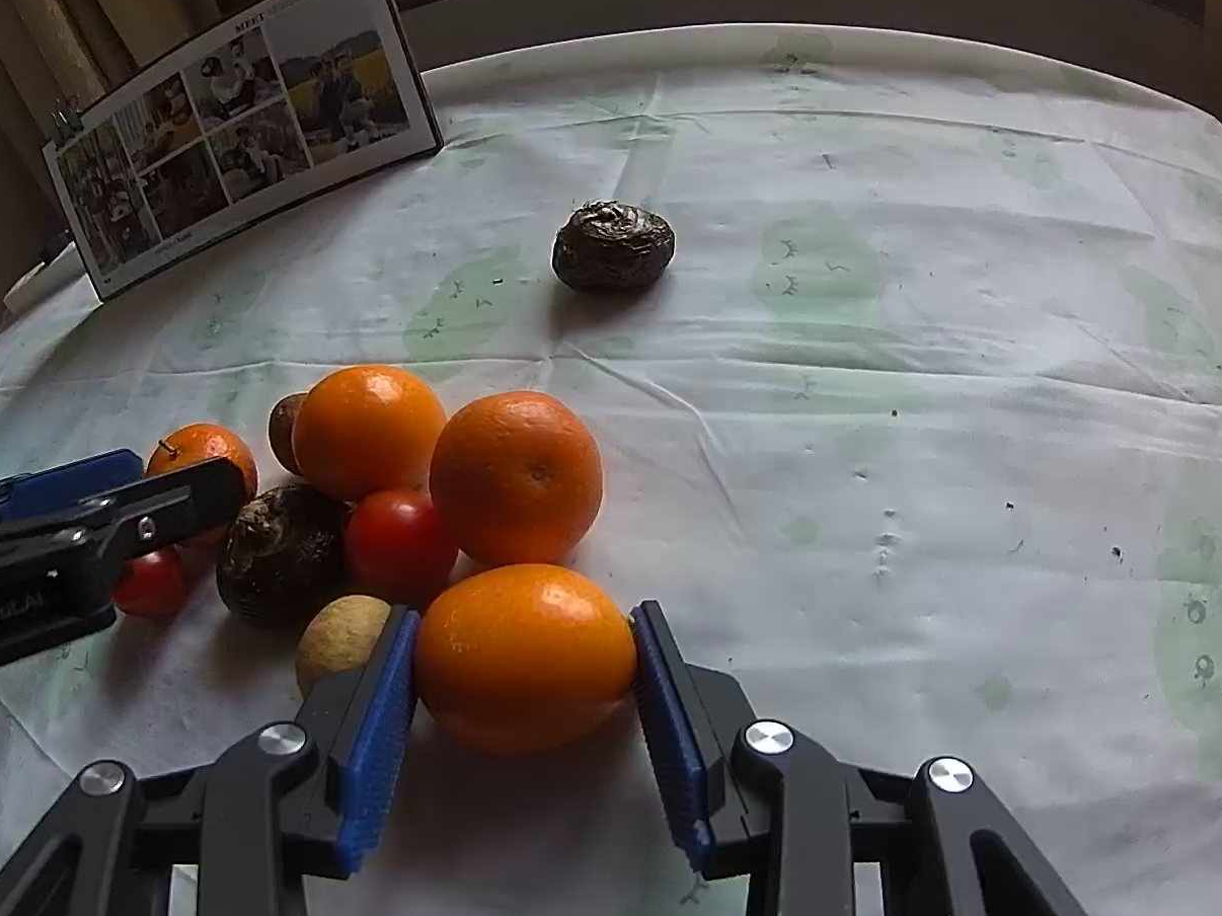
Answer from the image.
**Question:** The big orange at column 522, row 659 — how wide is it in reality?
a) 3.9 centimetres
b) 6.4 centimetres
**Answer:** a

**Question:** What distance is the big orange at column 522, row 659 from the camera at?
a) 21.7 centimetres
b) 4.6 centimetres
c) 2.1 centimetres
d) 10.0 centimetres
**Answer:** d

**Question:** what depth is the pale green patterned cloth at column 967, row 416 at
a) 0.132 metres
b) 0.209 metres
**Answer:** a

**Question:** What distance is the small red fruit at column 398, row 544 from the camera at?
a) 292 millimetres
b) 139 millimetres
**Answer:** b

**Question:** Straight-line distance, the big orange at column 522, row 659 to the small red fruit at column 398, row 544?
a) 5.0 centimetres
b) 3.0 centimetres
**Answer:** a

